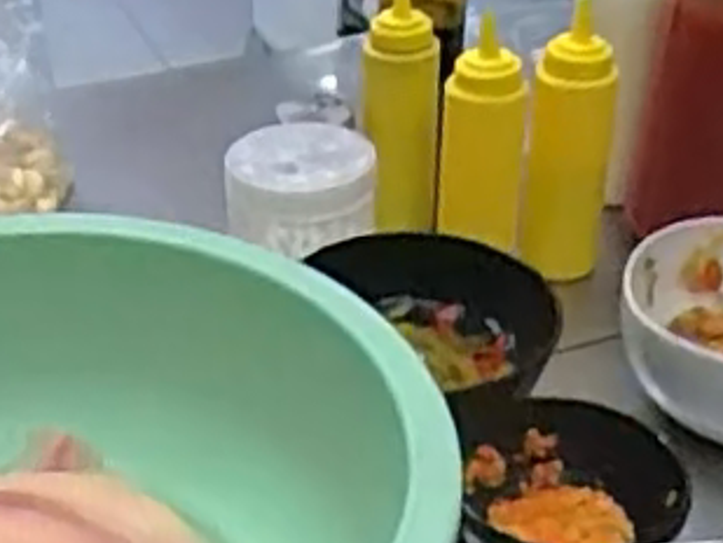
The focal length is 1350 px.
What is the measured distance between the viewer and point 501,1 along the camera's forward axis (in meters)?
1.320

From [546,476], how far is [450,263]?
140 mm

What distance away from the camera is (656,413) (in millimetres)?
761

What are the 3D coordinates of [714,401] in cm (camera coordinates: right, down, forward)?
(17.9, 6.7, 72.3)

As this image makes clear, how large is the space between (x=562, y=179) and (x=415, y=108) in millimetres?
103

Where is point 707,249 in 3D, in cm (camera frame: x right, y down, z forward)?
(19.2, -1.2, 79.3)

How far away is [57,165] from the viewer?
3.106ft

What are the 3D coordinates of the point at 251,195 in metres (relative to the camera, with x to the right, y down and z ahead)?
(-0.065, -0.044, 0.783)

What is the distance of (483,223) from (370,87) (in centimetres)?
11.2

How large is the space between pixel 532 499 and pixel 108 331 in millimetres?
224

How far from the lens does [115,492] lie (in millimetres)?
649

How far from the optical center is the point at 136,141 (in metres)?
1.104

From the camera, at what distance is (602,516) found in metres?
0.672

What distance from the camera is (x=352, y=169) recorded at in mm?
792

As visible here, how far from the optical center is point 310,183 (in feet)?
2.567

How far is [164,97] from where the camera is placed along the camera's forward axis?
3.559 feet

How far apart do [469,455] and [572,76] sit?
0.827 ft

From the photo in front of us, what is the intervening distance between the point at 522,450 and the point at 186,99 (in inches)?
20.05
